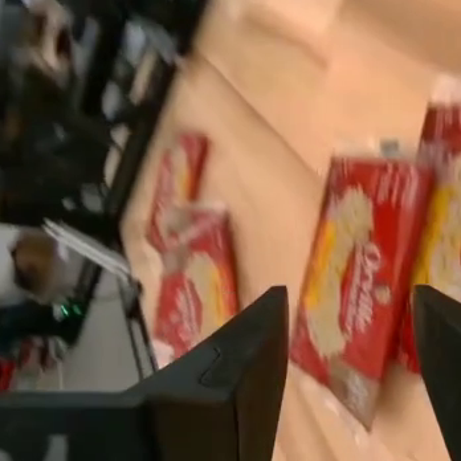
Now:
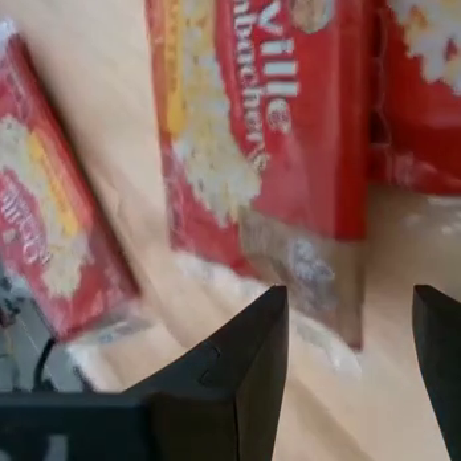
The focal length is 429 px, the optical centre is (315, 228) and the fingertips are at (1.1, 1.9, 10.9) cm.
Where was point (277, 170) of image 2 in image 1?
[358, 345]
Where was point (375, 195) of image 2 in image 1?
[394, 367]
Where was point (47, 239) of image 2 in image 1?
[200, 329]
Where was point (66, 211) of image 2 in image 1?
[220, 318]
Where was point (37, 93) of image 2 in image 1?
[228, 248]
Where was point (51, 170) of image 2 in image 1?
[220, 292]
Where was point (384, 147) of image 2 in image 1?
[399, 348]
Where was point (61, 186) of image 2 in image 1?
[223, 303]
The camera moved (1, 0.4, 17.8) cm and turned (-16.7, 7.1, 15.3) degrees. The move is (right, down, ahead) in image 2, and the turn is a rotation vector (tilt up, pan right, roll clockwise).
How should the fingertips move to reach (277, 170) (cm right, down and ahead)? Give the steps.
Same point in image 1: (358, 345)
Lens distortion: small
Without the rotation = (358, 345) rotated by (16.7, -7.1, -15.3) degrees = (316, 210)
Parallax in y = 210 - 170 = 40 px
Pixels from centre = 210 - 228 = -18 px
Depth = (focal length * move down - pixels from centre * move ahead) / parallax = (429 * 0.4 - (-18) * 17.8) / 40 = (171.6 - (-320.4)) / 40 = 492 / 40 = 12.3 cm
Right of the camera = (x - centre x) * depth / focal length = (277 - 315) * 12.3 / 429 = -1.1 cm
Down from the camera = (y - centre y) * depth / focal length = (170 - 228) * 12.3 / 429 = -1.7 cm
Offset = (right, down, depth) - fingertips = (-1.1, -1.7, 12.3) - (1.1, 1.9, 10.9) = (-2.2, -3.6, 1.4) cm
Would closing now pinch that exact spot? no
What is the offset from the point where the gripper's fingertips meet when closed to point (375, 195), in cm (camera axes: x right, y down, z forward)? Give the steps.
Same point in image 1: (394, 367)
Lens distortion: small, but there's too little parallax to triangulate reliably
Estimated depth ≈ 12.5 cm
Right of the camera = (x - centre x) * depth / focal length = (375 - 315) * 12.5 / 429 = 1.7 cm
Down from the camera = (y - centre y) * depth / focal length = (195 - 228) * 12.5 / 429 = -1.0 cm
Offset = (right, down, depth) - fingertips = (1.7, -1.0, 12.5) - (1.1, 1.9, 10.9) = (0.6, -2.9, 1.6) cm
Would closing now pinch that exact spot? no
